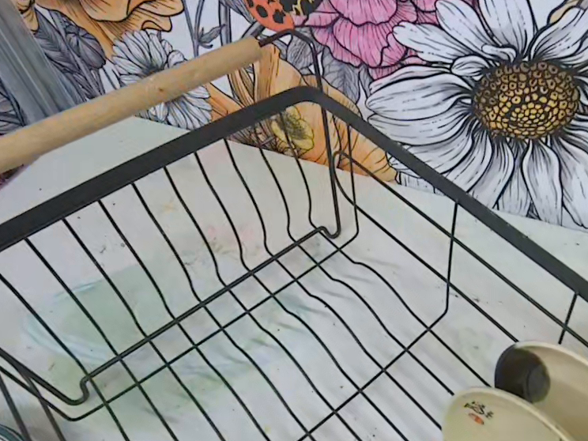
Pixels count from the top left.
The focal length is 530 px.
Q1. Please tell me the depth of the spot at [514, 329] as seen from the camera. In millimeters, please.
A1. 460 mm.

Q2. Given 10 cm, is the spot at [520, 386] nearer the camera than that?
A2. No.

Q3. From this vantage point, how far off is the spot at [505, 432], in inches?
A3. 12.0 in.

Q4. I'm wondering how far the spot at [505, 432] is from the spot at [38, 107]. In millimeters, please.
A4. 761 mm.

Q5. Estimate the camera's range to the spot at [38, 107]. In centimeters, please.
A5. 86.8 cm.

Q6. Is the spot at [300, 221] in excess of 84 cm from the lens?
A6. No.

